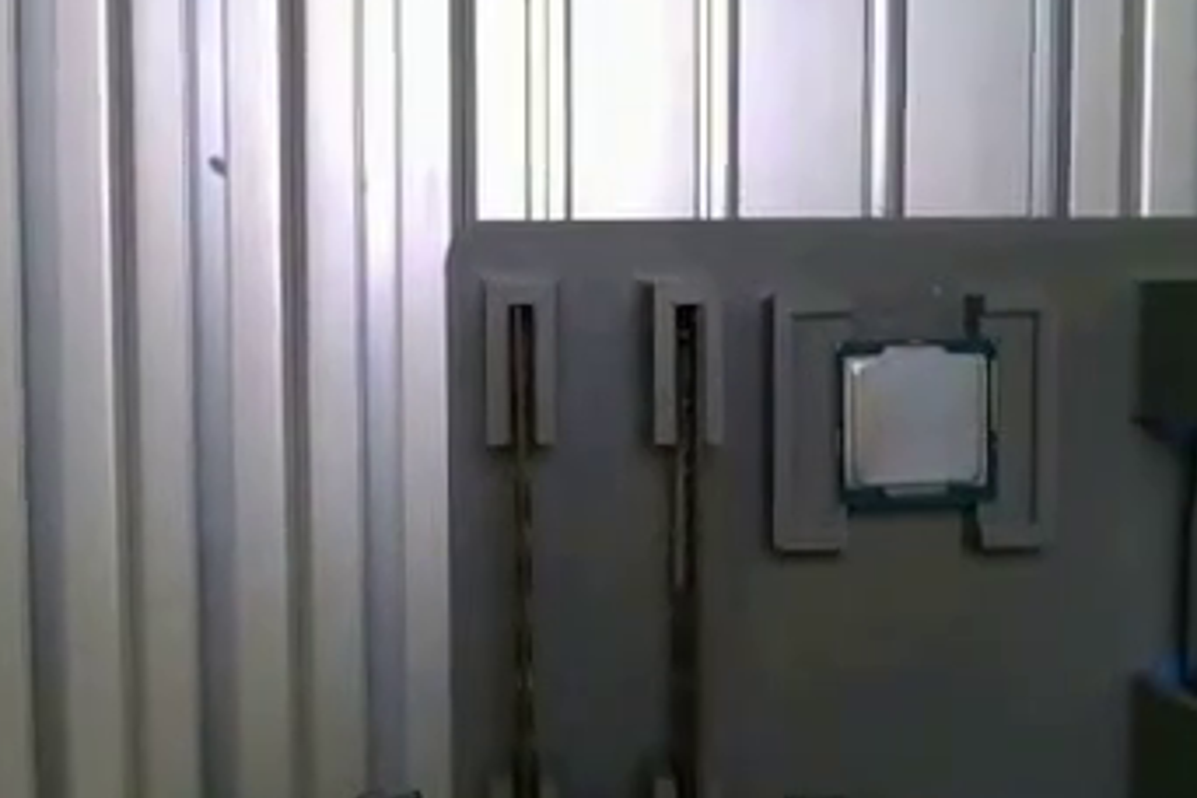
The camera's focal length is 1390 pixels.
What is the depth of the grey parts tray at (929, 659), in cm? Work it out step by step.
Physical size ~ 16.7 cm
Opposite edges: (453, 652), (1167, 652)
Size in pixels = 1167 - 453 = 714 px
Distance from the camera = focal length * physical size / size in pixels = 1390 * 16.7 / 714 = 32.5 cm
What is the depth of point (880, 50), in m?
0.32
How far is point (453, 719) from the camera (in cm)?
32.3
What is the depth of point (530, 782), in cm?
31.4
